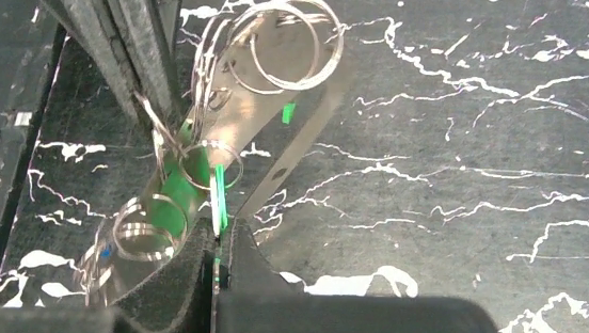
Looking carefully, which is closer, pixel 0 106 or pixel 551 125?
pixel 551 125

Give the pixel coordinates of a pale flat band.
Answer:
(293, 142)

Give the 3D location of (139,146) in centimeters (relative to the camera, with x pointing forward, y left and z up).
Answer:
(25.5, 8.8, 1.1)

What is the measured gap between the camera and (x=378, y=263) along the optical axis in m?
0.227

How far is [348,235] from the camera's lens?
23.2cm

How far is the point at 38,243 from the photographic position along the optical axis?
23.6 centimetres

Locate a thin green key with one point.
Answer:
[220, 190]

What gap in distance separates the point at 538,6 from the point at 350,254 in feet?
0.581

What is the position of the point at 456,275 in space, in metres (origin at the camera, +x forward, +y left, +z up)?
(0.223, -0.075, -0.051)

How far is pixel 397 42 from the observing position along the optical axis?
10.65 inches

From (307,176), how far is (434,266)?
75 millimetres

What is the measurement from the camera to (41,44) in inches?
11.32

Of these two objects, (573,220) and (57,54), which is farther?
(57,54)

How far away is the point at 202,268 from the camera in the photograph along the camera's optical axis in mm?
97

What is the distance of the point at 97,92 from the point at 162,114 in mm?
174

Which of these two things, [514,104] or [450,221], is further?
[514,104]

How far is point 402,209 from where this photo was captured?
236 mm

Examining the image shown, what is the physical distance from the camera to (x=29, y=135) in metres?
0.263

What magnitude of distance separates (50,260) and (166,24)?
160 millimetres
